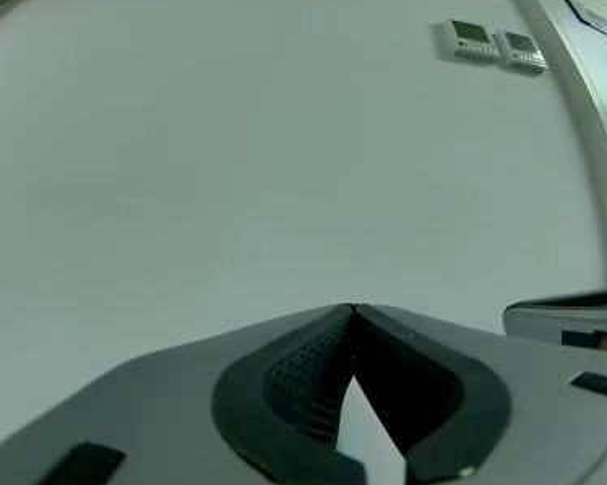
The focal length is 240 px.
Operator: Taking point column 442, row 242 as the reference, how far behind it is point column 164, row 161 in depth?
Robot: Roughly 1.7 inches farther from the camera.
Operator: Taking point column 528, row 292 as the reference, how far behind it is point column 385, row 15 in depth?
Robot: Roughly 2.0 inches farther from the camera.
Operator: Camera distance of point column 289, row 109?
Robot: Looks like 11.2 inches.
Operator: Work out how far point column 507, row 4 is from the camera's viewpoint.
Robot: About 10.4 inches.
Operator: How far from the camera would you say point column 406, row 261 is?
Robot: It's about 10.0 inches away.
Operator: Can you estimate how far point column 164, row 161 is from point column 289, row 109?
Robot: approx 6.9 inches
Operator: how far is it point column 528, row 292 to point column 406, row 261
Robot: ~6.8 inches
